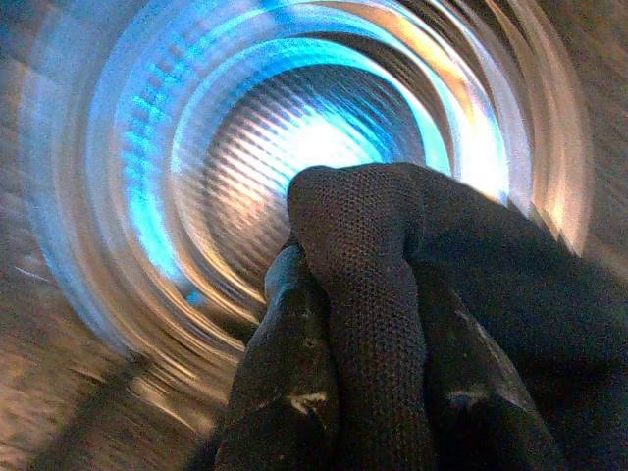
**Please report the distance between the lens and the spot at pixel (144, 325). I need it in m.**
0.452

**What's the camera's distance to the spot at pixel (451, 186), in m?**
0.092

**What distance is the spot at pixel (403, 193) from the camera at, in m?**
0.076

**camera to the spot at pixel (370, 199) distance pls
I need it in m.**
0.072

